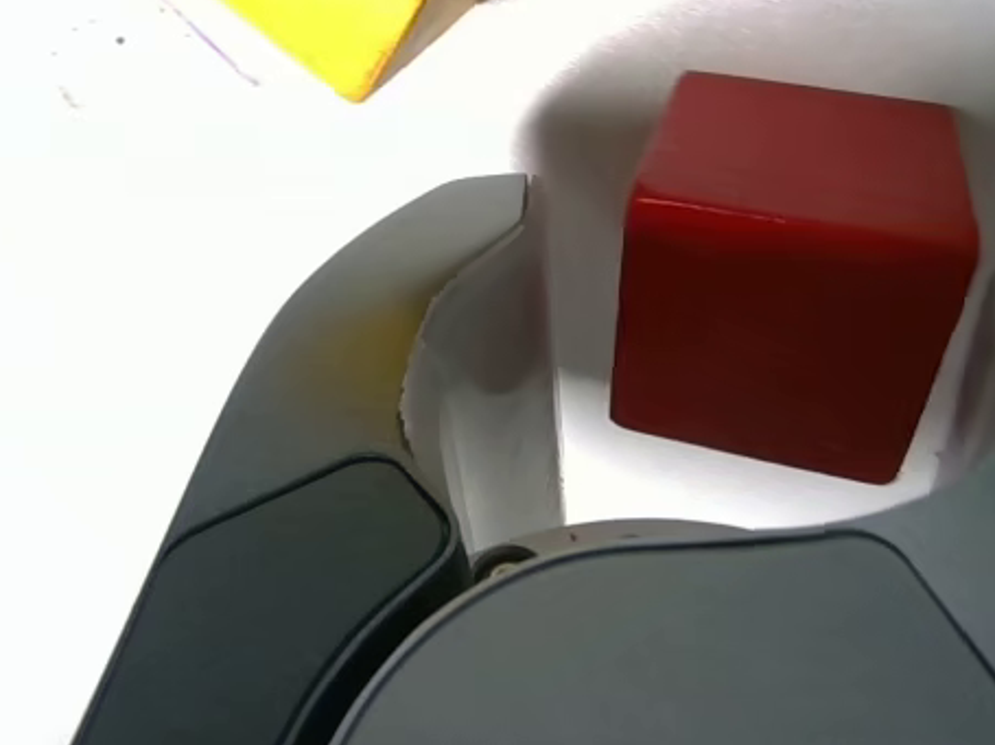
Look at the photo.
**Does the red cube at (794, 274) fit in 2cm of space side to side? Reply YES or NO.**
NO

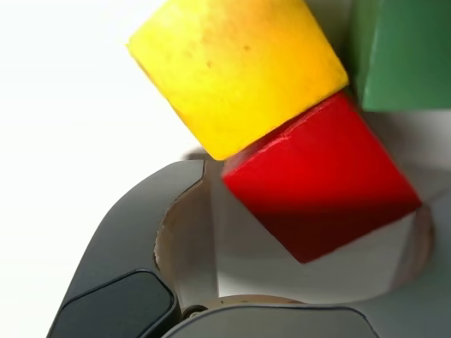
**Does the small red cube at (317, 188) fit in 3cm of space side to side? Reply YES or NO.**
NO

